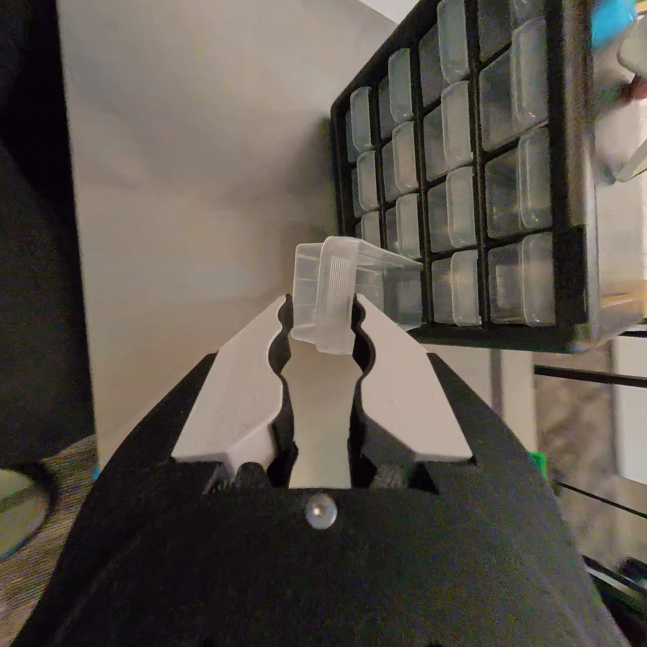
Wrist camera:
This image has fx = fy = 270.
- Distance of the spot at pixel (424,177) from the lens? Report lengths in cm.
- Roughly 22.9 centimeters.
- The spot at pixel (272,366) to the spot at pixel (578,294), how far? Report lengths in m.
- The distance is about 0.166 meters.
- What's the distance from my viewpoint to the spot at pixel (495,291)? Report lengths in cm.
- The depth is 19.1 centimeters.
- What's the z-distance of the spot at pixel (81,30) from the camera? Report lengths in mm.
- Looks like 193 millimeters.
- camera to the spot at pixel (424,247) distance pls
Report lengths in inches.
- The spot at pixel (424,247) sits about 9.1 inches away.
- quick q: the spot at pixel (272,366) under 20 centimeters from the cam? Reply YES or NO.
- YES
